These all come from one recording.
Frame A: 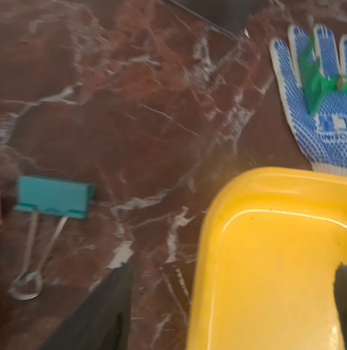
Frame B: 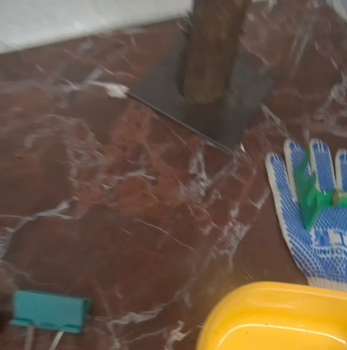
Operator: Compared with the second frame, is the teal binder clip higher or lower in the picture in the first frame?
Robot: Higher.
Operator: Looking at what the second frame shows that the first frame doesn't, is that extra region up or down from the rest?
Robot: Up.
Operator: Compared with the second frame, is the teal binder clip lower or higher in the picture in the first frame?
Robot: Higher.
